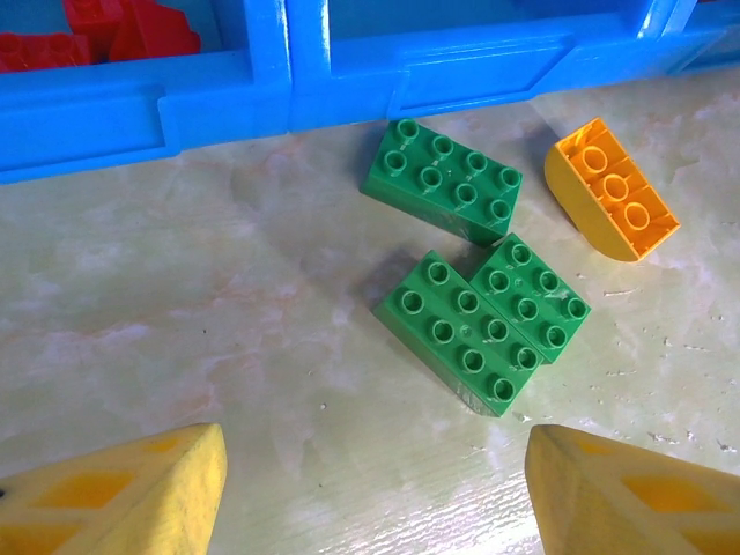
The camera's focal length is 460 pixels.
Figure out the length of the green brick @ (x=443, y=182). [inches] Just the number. 2.4
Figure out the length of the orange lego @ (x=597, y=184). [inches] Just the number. 2.5
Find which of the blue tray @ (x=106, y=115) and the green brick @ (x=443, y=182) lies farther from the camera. green brick
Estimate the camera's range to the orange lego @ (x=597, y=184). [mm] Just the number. 209
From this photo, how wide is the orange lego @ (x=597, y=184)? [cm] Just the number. 3.7
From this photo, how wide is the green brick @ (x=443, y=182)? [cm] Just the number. 3.6
